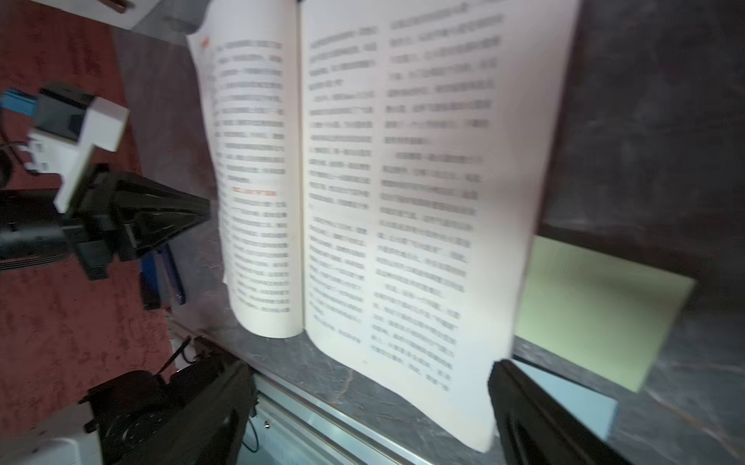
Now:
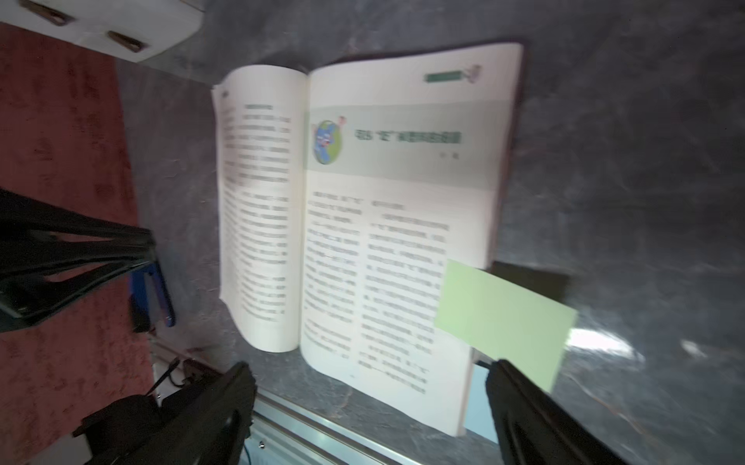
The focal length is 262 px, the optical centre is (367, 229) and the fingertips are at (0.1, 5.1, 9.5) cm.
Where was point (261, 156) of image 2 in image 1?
[249, 107]
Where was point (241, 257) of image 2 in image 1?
[233, 241]
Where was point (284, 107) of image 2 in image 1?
[272, 39]
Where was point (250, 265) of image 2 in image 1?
[243, 250]
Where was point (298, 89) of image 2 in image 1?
[287, 17]
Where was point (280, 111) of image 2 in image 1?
[268, 45]
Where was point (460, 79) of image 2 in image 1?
out of view
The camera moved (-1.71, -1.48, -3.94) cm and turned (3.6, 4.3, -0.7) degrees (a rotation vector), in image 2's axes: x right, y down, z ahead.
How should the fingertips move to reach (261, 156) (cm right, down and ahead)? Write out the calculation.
Match in image 1: (249, 107)
Lens distortion: small
Without the rotation = (249, 107) rotated by (-3.6, -4.3, 0.7) degrees = (230, 121)
Disparity in y = 121 - 156 = -35 px
Pixels from centre = 121 - 229 = -108 px
Depth = (focal length · move down - pixels from centre · move ahead) / disparity = (262 · (-1.48) - (-108) · (-3.94)) / (-35) = (-387.76 - 425.52) / (-35) = -813.28 / (-35) = 23.2 cm
Right of the camera ≈ -9.5 cm
Down from the camera ≈ -6.1 cm
From the fingertips = (right, down, depth) - fingertips = (-9.5, -6.1, 23.2) - (0.1, 5.1, 9.5) = (-9.6, -11.2, 13.7) cm
Between the fingers? no
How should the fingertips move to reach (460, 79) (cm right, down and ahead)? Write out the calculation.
Match in image 1: out of view, so can't triangulate
Depth by eye ≈ 17.7 cm
Right of the camera ≈ 6.3 cm
Down from the camera ≈ -9.5 cm
From the fingertips = (right, down, depth) - fingertips = (6.3, -9.5, 17.7) - (0.1, 5.1, 9.5) = (6.2, -14.6, 8.2) cm
Between the fingers? no
